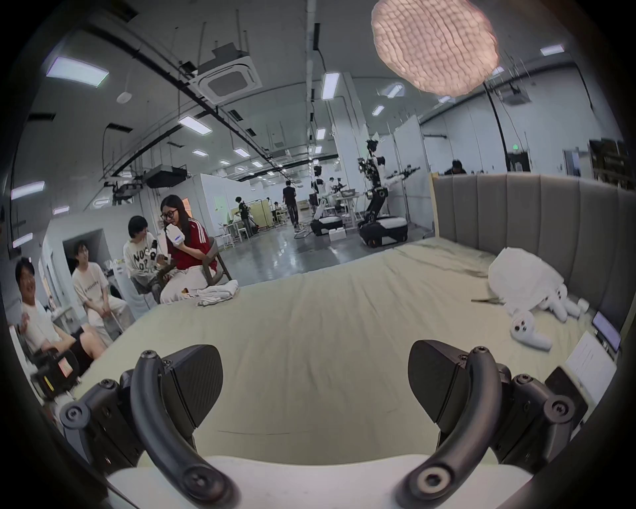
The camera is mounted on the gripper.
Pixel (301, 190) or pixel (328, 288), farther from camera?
pixel (301, 190)

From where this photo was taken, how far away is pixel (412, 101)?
17.6 feet

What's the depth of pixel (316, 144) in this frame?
22.1 feet

